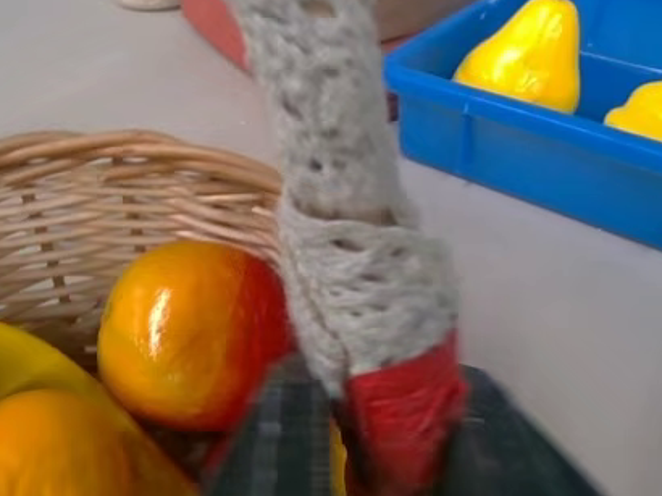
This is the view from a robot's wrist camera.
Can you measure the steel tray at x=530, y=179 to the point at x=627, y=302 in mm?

not in frame

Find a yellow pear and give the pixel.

x=533, y=52

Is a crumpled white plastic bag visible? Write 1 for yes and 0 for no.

0

